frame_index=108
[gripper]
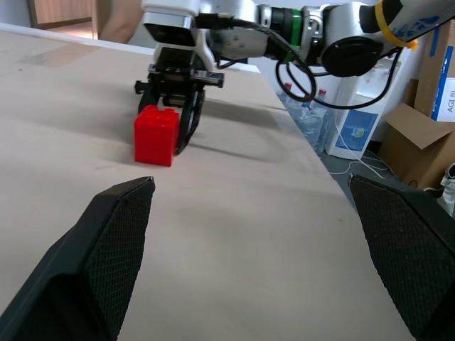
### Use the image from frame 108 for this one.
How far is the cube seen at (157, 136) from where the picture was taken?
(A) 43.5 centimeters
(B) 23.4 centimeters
B

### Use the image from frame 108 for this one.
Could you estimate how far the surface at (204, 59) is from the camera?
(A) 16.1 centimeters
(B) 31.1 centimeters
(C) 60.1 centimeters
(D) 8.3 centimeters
B

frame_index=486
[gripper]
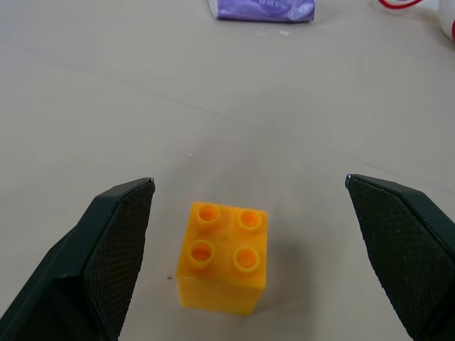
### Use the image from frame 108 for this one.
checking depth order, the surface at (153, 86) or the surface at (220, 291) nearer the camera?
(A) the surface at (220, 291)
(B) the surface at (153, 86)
A

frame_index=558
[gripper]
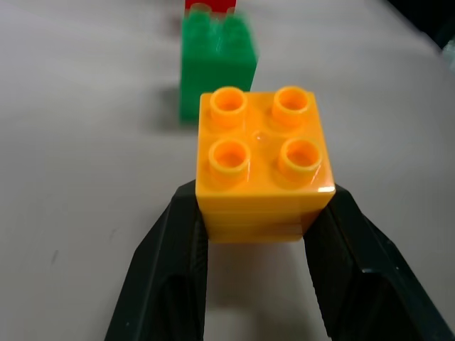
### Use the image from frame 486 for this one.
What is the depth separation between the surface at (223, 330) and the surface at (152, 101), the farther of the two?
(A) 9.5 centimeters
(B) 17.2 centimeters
A

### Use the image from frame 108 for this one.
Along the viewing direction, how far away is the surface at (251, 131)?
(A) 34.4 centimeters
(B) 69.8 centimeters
A

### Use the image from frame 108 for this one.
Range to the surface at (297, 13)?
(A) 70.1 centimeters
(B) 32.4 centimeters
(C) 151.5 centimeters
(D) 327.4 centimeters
B

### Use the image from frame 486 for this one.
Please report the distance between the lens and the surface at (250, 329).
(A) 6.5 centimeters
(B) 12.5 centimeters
B

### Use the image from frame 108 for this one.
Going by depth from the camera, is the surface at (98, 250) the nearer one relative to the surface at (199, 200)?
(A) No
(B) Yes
B

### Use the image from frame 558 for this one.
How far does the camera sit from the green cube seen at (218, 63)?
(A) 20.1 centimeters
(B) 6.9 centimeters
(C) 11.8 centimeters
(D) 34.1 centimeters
C

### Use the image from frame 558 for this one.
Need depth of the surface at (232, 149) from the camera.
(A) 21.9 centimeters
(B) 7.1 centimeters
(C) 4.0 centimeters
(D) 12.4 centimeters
B

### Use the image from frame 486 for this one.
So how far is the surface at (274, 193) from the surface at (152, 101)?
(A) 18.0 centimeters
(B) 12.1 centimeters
B

